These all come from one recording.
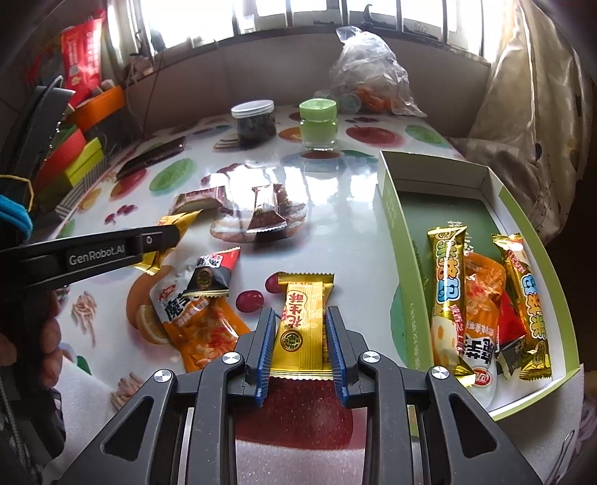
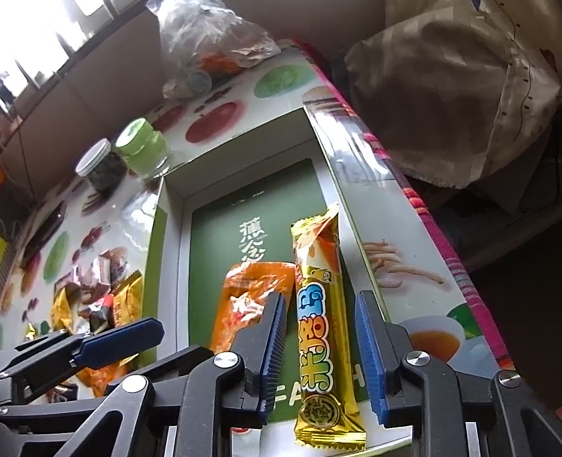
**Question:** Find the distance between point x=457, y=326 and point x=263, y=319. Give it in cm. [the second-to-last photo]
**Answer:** 10.8 centimeters.

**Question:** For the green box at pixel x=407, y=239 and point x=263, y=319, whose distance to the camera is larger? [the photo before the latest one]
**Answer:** The green box at pixel x=407, y=239.

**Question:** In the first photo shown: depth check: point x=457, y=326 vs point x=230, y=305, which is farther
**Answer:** Point x=230, y=305.

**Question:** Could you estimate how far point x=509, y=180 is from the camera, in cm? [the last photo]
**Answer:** 43.2 centimeters.

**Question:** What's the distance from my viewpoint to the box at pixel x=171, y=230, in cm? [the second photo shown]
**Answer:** 25.7 centimeters.

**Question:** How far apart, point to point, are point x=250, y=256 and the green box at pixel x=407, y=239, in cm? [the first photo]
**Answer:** 12.1 centimeters.

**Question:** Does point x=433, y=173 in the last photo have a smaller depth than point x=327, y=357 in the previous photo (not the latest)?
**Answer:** No.

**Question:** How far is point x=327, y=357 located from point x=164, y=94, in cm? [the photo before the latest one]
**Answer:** 74.2 centimeters.

